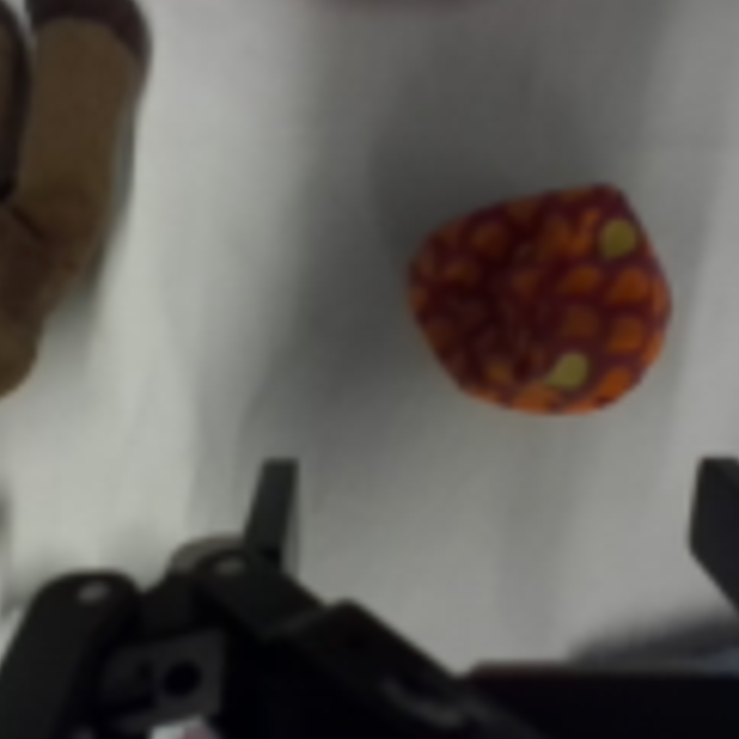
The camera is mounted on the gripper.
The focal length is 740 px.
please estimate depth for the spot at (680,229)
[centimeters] 24.7 cm
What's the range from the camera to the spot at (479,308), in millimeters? 215 mm
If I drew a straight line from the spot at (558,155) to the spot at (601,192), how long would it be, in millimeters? 40 mm
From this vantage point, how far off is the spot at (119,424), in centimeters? 25.9 cm
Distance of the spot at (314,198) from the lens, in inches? 9.5 in
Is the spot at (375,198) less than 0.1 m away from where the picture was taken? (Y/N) N
